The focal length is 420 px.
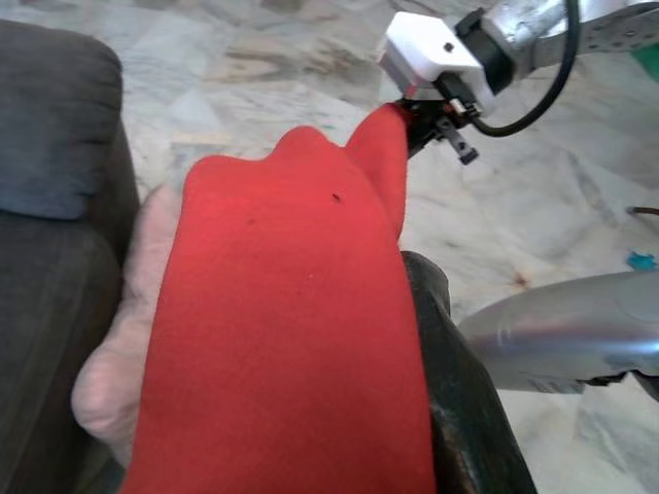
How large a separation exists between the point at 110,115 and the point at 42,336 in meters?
0.298

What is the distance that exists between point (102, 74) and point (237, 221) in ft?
2.043

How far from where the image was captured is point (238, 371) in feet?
0.227

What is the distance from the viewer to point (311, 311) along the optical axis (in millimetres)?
68

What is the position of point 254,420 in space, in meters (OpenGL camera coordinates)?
(-0.012, -0.028, -0.067)

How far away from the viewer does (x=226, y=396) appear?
2.69 inches

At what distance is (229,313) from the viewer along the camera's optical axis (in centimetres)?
6.8

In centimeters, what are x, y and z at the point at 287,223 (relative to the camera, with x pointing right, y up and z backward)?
(-0.8, 0.4, -7.3)

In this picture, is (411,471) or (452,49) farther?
(452,49)

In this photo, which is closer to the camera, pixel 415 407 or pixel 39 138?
pixel 415 407

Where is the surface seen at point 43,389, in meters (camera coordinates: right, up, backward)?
(-0.333, -0.168, -0.486)

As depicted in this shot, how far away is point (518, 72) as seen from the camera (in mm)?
289

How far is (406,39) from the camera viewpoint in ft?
0.815

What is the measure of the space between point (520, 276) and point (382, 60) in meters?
1.124

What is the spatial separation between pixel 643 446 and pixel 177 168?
1.414 meters

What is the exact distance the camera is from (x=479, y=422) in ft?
0.218

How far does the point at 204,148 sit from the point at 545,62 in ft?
3.721

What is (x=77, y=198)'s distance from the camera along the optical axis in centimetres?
54.5

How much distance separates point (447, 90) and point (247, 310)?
0.772ft

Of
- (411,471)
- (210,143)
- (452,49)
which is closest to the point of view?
(411,471)

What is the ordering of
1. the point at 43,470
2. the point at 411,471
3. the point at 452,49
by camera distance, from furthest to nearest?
the point at 43,470, the point at 452,49, the point at 411,471

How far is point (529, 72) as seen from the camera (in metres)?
0.294

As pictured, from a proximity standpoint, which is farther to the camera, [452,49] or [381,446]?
[452,49]
